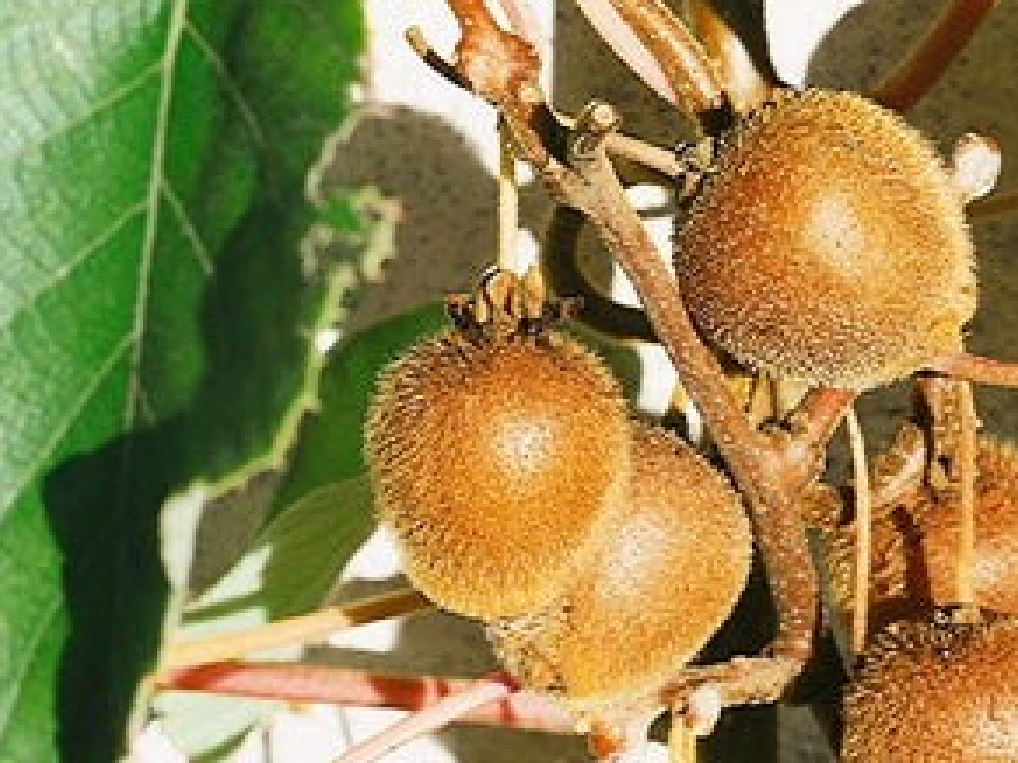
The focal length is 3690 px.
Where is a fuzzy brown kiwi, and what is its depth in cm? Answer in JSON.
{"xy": [495, 456], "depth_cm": 56.0}
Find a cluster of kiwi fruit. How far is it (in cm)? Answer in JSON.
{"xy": [652, 596], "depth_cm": 58.7}
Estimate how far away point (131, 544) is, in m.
0.501
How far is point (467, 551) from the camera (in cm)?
56.5
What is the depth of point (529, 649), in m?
0.595
